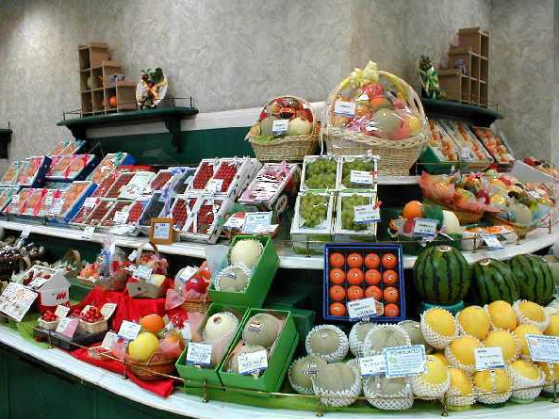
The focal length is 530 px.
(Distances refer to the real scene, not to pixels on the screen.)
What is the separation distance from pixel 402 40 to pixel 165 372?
3.42m

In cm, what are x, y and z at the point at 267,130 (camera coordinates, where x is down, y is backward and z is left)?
(-52, -348, 8)

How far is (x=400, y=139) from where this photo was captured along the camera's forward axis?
3072 millimetres

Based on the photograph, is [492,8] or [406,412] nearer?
[406,412]

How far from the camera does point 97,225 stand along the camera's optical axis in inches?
152

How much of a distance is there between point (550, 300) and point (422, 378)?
113 centimetres

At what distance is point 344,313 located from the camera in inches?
96.4

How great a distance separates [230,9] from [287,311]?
2.98m

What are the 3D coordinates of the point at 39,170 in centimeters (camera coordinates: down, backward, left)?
(-39, -536, 242)

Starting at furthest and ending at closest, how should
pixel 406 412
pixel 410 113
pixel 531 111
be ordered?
1. pixel 531 111
2. pixel 410 113
3. pixel 406 412

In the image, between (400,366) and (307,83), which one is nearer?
(400,366)

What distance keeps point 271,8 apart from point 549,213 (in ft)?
8.36

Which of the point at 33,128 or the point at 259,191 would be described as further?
the point at 33,128

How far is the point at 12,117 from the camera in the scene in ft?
23.9

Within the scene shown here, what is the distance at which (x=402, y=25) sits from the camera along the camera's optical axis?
4499mm

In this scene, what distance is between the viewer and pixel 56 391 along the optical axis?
2.94 metres

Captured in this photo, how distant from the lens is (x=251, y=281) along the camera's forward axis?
2457 mm

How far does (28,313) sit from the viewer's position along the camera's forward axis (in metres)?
3.37

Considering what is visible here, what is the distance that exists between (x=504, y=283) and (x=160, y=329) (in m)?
1.67

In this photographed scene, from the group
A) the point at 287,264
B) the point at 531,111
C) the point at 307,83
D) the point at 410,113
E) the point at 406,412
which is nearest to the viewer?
the point at 406,412

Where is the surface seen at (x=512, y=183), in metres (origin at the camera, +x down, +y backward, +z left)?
(-0.19, -3.74, -1.64)

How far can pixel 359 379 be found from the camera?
82.5 inches

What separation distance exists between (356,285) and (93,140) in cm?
422
